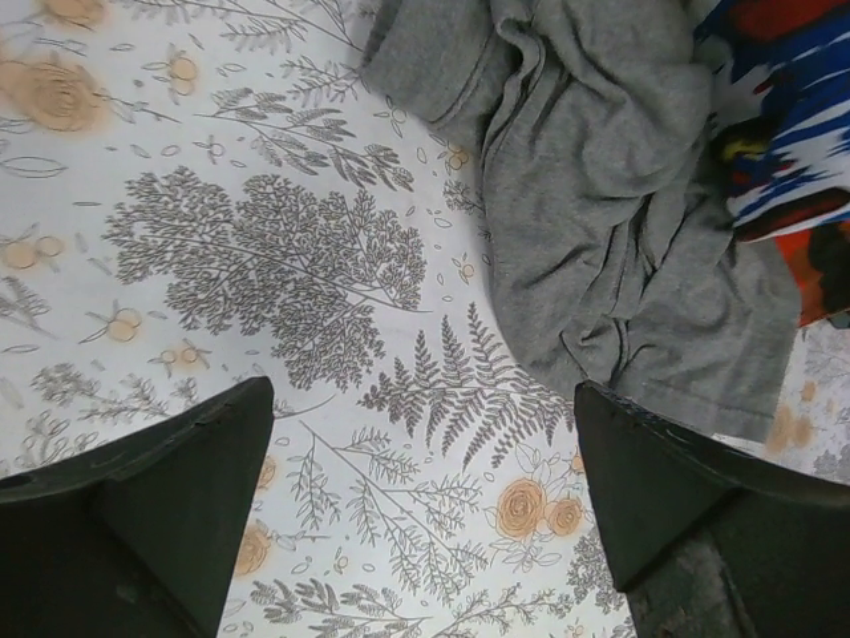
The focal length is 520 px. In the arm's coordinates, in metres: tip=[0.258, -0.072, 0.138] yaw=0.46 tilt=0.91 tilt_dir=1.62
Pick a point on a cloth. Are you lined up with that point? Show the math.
Cloth: at (627, 289)
Going straight down, the gripper lands at: (306, 346)
Offset right in the image ≈ 0.199 m
Offset up in the image ≈ 0.033 m
Image right, in the arm's axes = (cos(yaw), sin(yaw)) = (cos(0.46), sin(0.46)) = (0.896, 0.444)
Image up, in the arm's axes = (-sin(yaw), cos(yaw)) = (-0.444, 0.896)
Move = offset right × image right + offset up × image up = 0.199 × (0.896, 0.444) + 0.033 × (-0.444, 0.896) = (0.164, 0.118) m
Goal = tip + move = (0.258, -0.072) + (0.164, 0.118) = (0.422, 0.046) m
Length of the move = √(0.164² + 0.118²) = 0.202 m
Lined up (within 0.02 m)? 0.202 ≥ 0.02, so no
